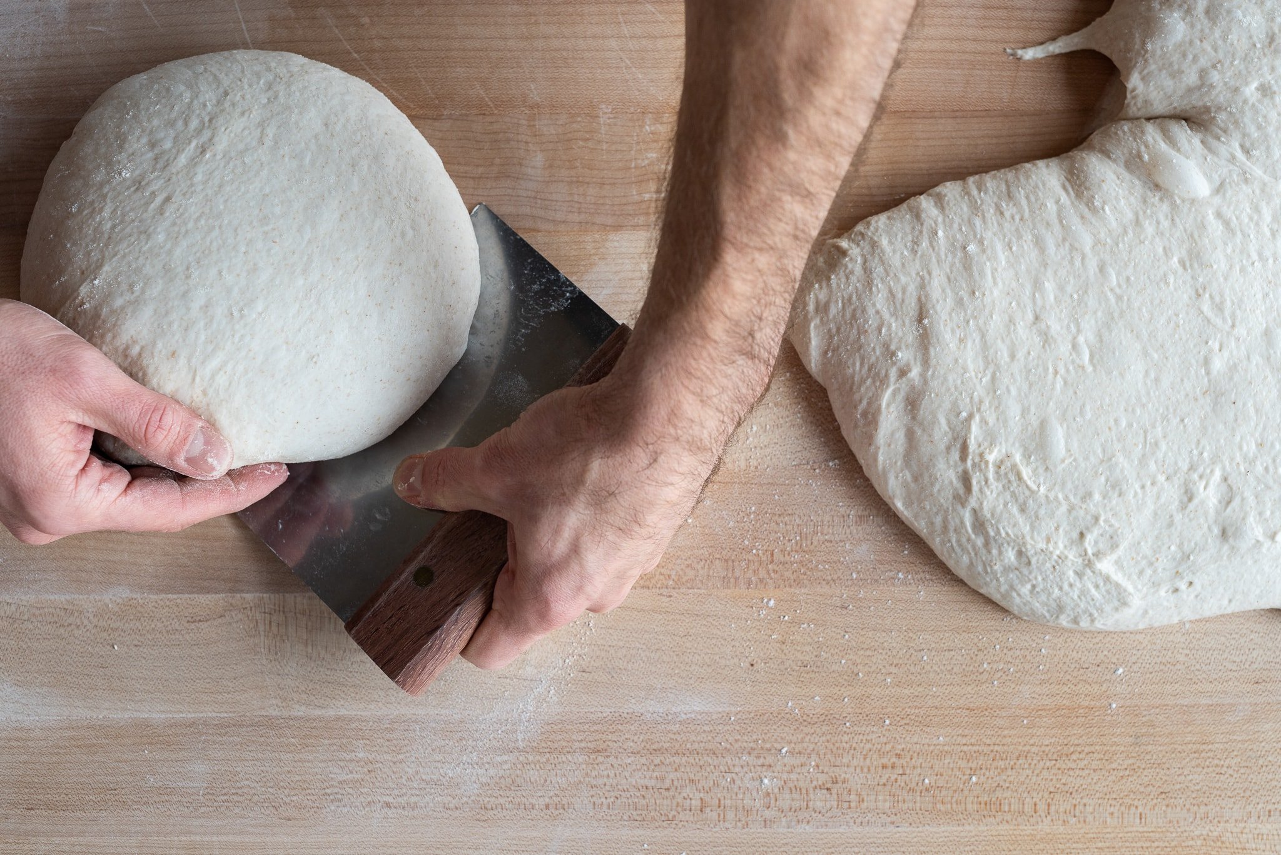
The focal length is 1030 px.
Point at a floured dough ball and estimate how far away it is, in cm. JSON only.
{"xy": [260, 250], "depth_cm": 34.6}
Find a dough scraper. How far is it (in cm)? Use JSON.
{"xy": [409, 544], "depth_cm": 39.0}
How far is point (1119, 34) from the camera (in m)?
0.416
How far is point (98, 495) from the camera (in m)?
0.349
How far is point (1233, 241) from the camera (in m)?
0.400
